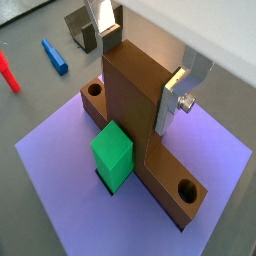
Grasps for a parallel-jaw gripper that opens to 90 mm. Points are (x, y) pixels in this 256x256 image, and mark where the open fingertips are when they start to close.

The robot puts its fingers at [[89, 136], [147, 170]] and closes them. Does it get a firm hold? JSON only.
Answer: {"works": true}

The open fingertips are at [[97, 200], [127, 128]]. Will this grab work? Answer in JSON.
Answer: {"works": true}

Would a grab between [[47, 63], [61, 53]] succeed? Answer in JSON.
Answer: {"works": true}

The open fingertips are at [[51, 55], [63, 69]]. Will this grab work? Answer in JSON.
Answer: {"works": false, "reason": "too_narrow"}

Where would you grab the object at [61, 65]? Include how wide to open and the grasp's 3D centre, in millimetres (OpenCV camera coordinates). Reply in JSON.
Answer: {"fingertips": [[46, 62], [62, 52]], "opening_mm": 42, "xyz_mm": [-166, -126, 366]}

